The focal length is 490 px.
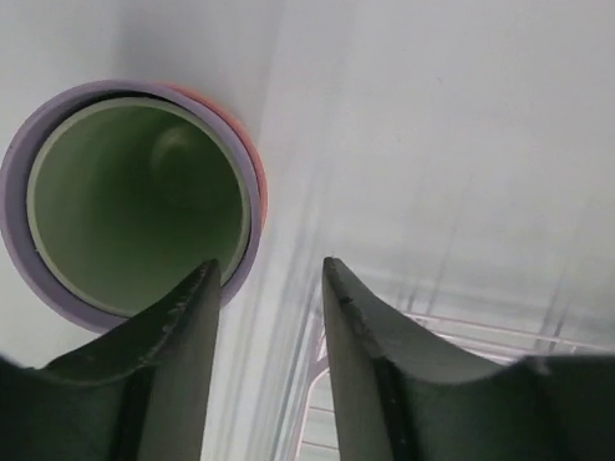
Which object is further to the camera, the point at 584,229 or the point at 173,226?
the point at 584,229

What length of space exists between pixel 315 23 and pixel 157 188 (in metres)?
0.135

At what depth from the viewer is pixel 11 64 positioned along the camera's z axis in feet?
0.915

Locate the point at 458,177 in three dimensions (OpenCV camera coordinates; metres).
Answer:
(0.097, -0.034, 0.319)

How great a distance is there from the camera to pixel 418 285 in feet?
1.114

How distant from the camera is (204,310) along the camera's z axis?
115 mm

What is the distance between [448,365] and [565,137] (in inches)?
11.54

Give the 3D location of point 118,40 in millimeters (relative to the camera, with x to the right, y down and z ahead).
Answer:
(-113, -114, 279)

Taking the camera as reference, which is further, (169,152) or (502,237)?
(502,237)

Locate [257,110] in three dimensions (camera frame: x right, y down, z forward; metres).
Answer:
(-0.031, -0.074, 0.297)

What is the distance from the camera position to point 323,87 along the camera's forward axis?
11.65 inches

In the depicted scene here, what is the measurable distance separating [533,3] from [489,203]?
0.404 feet

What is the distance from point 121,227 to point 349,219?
0.159 meters

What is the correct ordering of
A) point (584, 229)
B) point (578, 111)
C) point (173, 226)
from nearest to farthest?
point (173, 226) → point (578, 111) → point (584, 229)

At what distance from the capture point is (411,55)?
29.4cm

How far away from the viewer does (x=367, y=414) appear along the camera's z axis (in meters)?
0.077

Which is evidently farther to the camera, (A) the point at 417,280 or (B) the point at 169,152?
(A) the point at 417,280

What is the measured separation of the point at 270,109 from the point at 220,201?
0.218 ft

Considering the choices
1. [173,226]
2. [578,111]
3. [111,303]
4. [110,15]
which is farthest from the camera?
[578,111]

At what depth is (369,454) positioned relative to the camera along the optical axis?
0.077 meters

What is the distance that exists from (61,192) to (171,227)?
9.0cm

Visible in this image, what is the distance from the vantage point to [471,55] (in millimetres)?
296

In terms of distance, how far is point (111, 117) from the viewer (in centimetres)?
17.1
